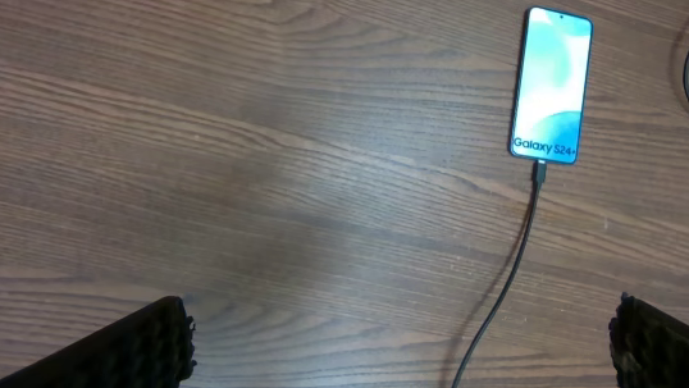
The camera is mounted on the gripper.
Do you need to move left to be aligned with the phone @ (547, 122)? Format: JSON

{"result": false}

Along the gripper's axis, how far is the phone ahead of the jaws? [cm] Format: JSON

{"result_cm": 33.8}

